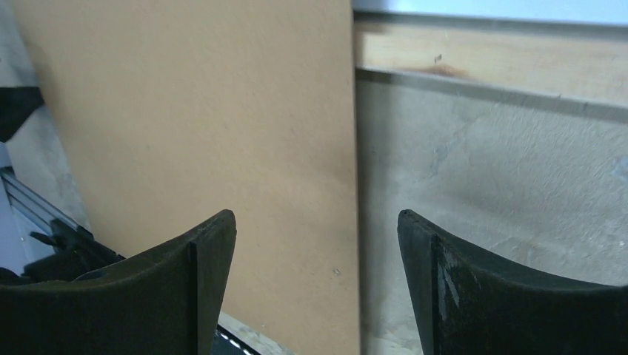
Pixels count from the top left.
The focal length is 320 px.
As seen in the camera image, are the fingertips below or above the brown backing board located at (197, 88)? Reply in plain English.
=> In the camera image, the fingertips are below the brown backing board located at (197, 88).
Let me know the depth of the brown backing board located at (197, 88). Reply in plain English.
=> 23.4 cm or so.
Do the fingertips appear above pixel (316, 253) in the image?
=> Yes.
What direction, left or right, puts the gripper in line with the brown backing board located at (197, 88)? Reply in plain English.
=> I'd say left.
